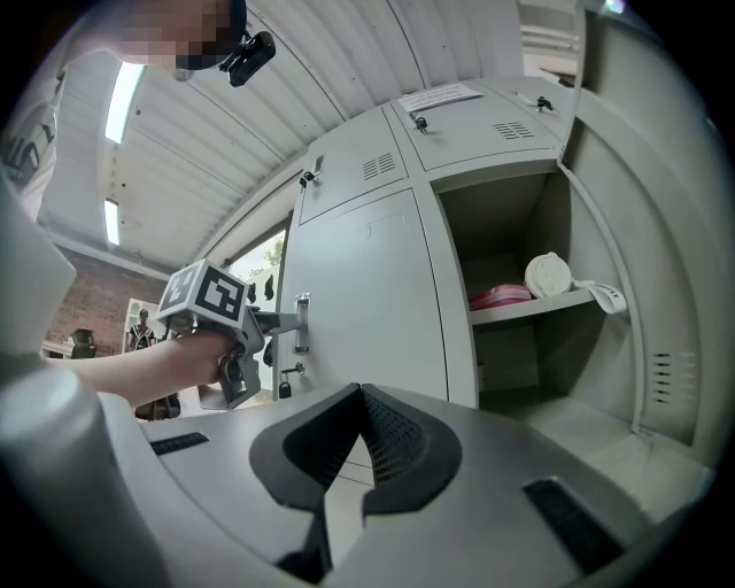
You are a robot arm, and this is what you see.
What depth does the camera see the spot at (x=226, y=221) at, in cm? 178.2
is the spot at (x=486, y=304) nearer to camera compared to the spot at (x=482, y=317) no
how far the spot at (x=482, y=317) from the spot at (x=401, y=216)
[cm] 19.0
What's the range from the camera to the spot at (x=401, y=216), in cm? 24.9
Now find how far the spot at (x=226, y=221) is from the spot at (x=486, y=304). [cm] 268.6
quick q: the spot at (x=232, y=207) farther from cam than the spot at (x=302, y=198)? yes
